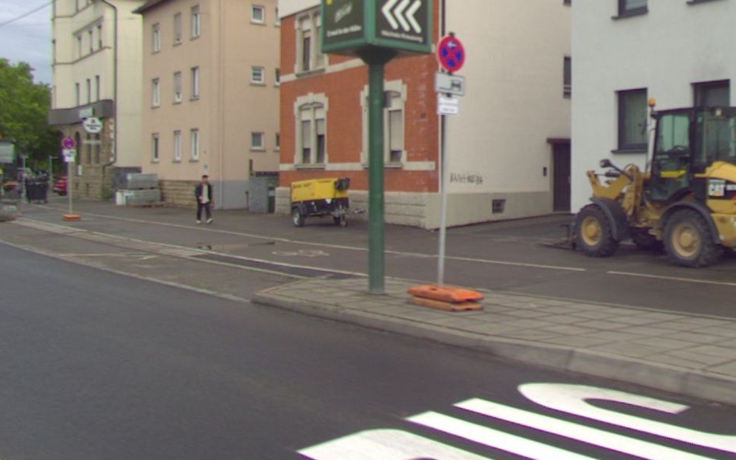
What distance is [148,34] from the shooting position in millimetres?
43494

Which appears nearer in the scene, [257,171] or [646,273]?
[646,273]

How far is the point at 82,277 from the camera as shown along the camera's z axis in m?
13.1

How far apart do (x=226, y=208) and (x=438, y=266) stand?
24.2m

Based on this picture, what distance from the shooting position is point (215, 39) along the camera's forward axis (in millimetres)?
35877

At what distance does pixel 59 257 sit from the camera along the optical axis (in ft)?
55.0

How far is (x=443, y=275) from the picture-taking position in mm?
12317

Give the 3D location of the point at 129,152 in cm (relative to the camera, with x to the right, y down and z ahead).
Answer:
(-1454, -480, 5210)

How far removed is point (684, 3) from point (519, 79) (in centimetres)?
904

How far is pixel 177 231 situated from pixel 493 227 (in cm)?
943

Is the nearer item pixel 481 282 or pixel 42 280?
pixel 481 282

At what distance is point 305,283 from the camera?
11.0m

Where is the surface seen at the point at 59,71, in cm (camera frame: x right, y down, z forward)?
(-2115, -1091, 5887)

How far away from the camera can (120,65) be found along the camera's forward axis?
5148 cm

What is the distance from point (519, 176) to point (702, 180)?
37.9 feet

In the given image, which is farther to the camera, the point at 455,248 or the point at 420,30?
the point at 455,248

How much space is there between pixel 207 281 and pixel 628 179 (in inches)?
286

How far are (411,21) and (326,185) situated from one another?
1417 cm

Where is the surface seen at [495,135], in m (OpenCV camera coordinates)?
(3.73, -2.67, 22.74)

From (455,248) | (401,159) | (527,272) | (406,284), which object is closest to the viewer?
(406,284)

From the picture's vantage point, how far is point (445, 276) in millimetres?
11994

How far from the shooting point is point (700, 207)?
12200 millimetres

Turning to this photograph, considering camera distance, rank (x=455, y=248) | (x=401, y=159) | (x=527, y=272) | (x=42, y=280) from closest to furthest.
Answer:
(x=527, y=272) → (x=42, y=280) → (x=455, y=248) → (x=401, y=159)
